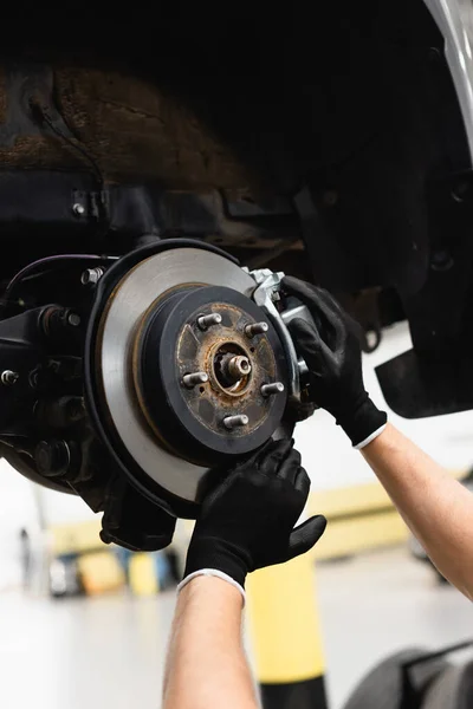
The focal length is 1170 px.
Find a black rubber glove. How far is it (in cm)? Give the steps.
Location: (334, 362)
Edge pixels: (295, 278), (365, 443)
Size in pixels = √((365 − 295)² + (443 − 278)²) = 179 px
Real size ≈ 21.5 cm
Distance = focal length × real size / size in pixels = 1170 × 21.5 / 179 = 140.5 cm
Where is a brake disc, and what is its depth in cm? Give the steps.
Location: (182, 371)
Edge pixels: (177, 241), (185, 515)
Size in pixels = √((185 − 177)² + (515 − 241)²) = 274 px
Real size ≈ 29.6 cm
Distance = focal length × real size / size in pixels = 1170 × 29.6 / 274 = 126.4 cm
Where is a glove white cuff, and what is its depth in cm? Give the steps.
Location: (212, 574)
Edge pixels: (182, 579), (244, 589)
Size in pixels = √((244 − 182)² + (589 − 579)²) = 63 px
Real size ≈ 6.5 cm
Distance = focal length × real size / size in pixels = 1170 × 6.5 / 63 = 120.7 cm
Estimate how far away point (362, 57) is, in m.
1.63
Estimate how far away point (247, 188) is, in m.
1.71
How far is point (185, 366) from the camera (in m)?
1.25
